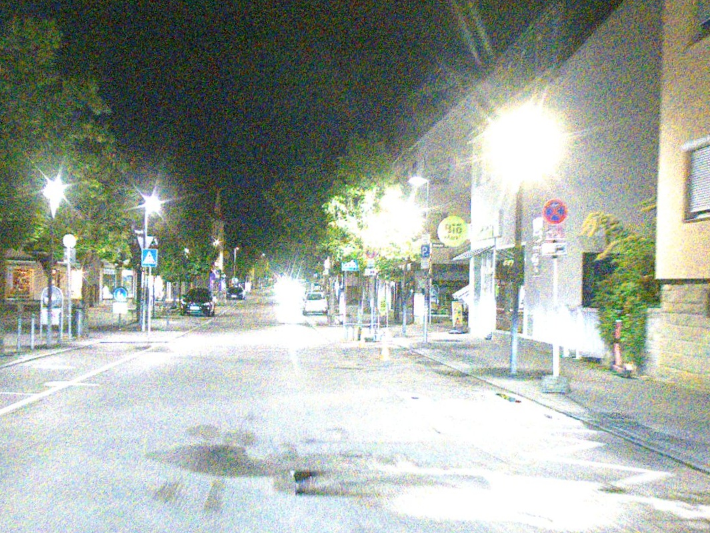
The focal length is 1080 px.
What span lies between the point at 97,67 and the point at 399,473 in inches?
694

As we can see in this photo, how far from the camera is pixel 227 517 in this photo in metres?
7.58

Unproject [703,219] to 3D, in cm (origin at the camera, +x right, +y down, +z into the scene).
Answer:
(597, -76, 1881)

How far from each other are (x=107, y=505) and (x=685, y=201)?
1431cm

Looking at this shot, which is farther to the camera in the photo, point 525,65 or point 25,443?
point 525,65

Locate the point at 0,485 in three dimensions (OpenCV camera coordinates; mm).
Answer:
(-2928, 1729, 8723)

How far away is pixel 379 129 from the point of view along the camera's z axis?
36834 millimetres

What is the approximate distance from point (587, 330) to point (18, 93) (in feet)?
46.5

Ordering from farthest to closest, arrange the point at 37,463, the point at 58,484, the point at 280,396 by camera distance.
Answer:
the point at 280,396 > the point at 37,463 > the point at 58,484

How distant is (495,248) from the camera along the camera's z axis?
36.5 meters

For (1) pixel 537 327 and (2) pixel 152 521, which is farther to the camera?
(1) pixel 537 327

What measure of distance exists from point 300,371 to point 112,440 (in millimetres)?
10818

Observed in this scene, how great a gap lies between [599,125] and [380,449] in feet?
61.2

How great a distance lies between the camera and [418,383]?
778 inches

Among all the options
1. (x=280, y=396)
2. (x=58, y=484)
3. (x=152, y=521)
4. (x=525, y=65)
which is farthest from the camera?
(x=525, y=65)

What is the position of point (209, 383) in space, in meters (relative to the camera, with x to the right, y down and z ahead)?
(-2.64, 2.03, 19.38)

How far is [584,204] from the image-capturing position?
92.1 feet

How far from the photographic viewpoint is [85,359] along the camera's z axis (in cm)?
2575

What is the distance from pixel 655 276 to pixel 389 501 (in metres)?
15.0

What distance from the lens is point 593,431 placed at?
13.0 metres

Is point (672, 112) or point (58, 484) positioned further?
point (672, 112)

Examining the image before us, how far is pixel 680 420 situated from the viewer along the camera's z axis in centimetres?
1366

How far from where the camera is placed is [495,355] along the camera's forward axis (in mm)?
27379
